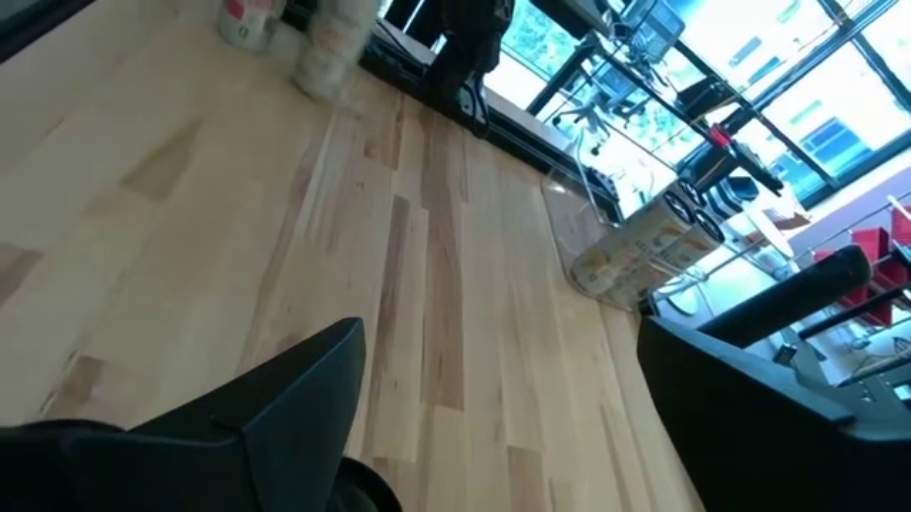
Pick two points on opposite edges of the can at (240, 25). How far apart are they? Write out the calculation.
Actual size ≈ 5.9 cm
Edge pixels: (218, 25), (276, 25)
Size in the image = 276 - 218 = 58 px
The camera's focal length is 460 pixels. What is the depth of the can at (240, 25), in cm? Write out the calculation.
Distance = focal length × actual size / size in the image = 460 × 5.9 / 58 = 46.8 cm
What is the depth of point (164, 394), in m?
0.272
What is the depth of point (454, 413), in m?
0.387
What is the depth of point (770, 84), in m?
3.570
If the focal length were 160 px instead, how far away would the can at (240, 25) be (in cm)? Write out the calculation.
Distance = focal length × actual size / size in the image = 160 × 5.9 / 58 = 16.3 cm
